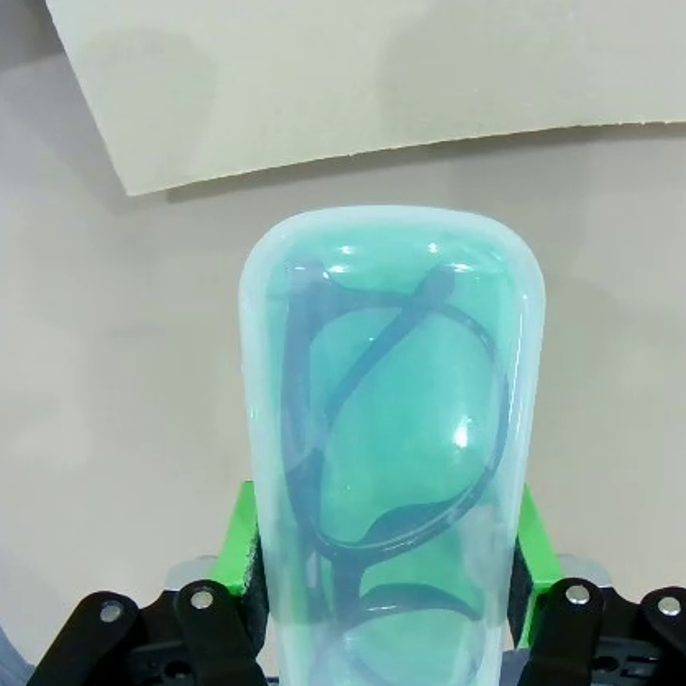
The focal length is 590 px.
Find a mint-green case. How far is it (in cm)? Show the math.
Location: (389, 335)
Edges: (253, 466), (527, 463)
Size in the image = sqrt((527 - 253)^2 + (466 - 463)^2) = 274 px
Real size: about 5.6 cm
Distance = focal length * real size / size in the image = 590 * 5.6 / 274 = 12.1 cm
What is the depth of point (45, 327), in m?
0.281
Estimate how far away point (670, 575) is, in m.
0.369
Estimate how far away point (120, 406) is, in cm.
29.8
